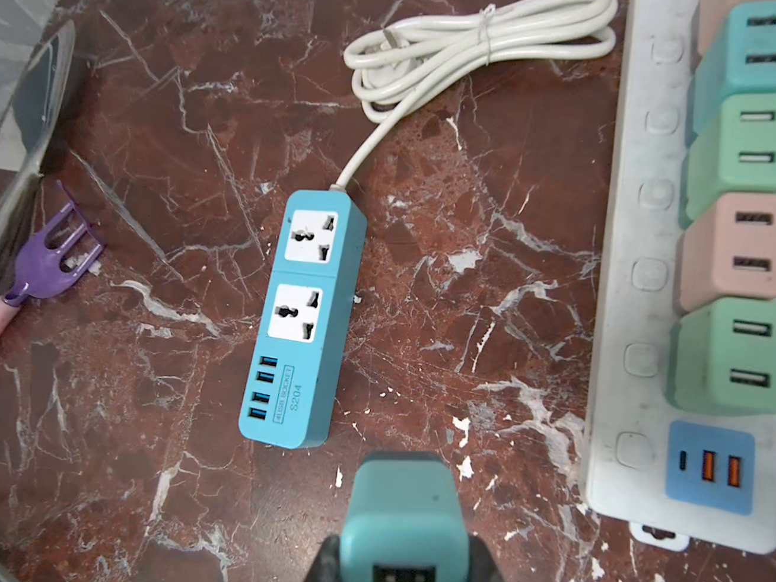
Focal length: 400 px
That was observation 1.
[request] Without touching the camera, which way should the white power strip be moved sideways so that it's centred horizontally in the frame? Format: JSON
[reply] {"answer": "left"}
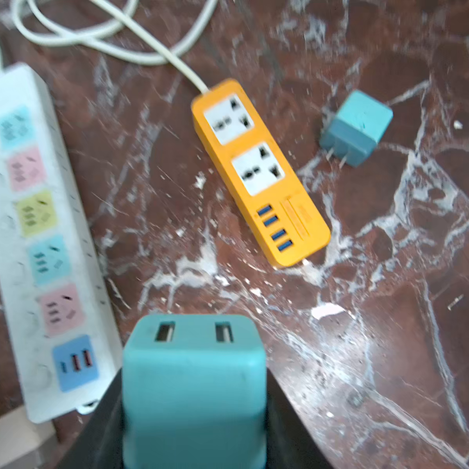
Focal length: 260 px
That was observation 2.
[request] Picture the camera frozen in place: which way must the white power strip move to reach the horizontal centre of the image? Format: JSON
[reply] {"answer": "right"}
